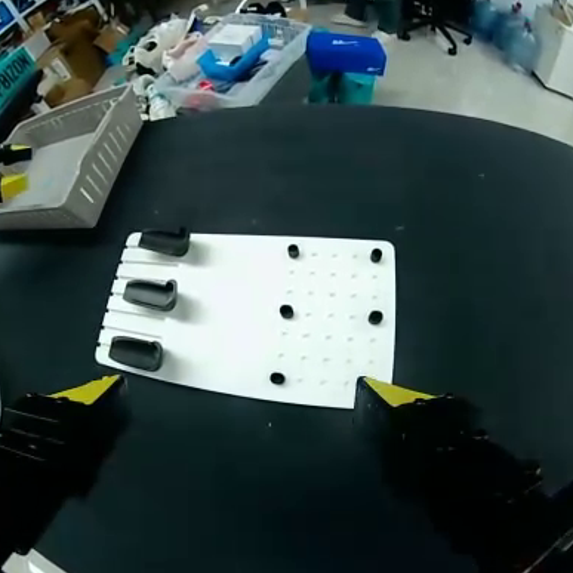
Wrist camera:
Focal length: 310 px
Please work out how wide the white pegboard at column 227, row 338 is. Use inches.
About 6.3 in
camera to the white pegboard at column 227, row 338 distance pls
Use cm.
About 28.7 cm
